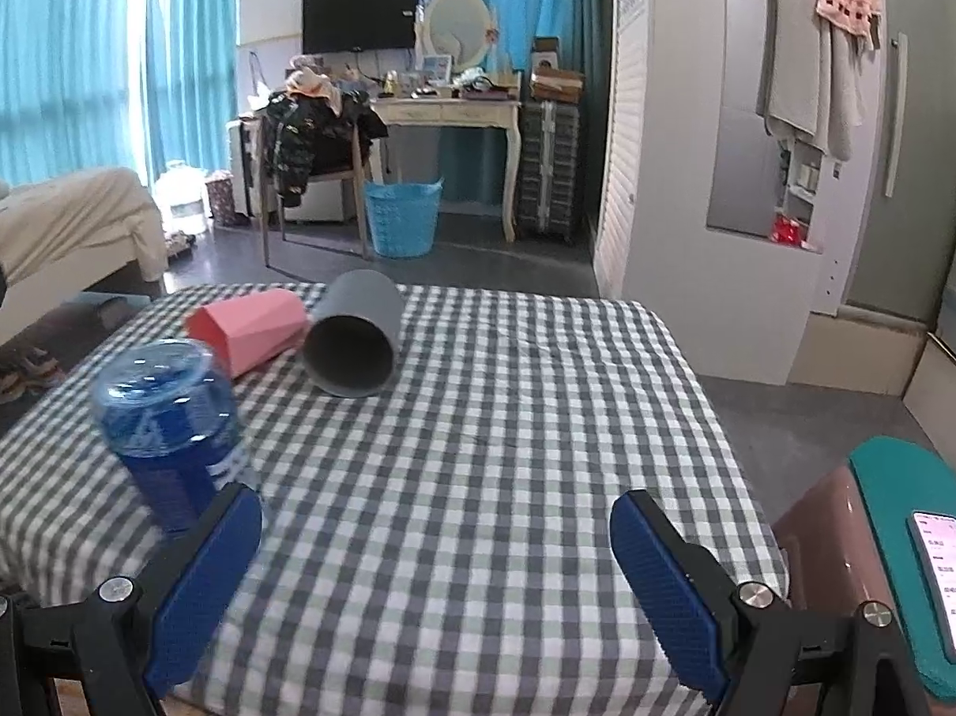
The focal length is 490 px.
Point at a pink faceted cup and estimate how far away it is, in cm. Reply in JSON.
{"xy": [250, 327], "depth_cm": 36.4}
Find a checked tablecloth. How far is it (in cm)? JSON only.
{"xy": [486, 459], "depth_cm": 30.9}
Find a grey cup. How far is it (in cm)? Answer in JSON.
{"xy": [353, 335], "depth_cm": 41.7}
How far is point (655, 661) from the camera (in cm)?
18.1
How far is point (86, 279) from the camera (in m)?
1.300
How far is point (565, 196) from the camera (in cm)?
222.2
